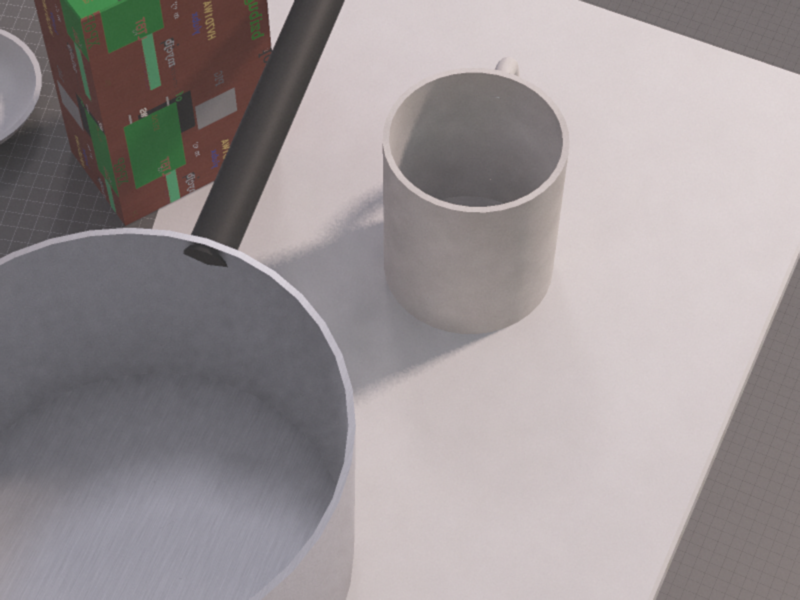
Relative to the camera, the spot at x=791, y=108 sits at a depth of 37.0 in.
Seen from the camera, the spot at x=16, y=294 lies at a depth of 29.9 in.
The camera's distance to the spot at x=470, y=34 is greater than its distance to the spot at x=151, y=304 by 7.1 in.
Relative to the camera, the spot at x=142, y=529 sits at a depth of 31.1 in.
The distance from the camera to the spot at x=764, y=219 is 35.3 in.
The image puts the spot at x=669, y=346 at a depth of 33.6 in.
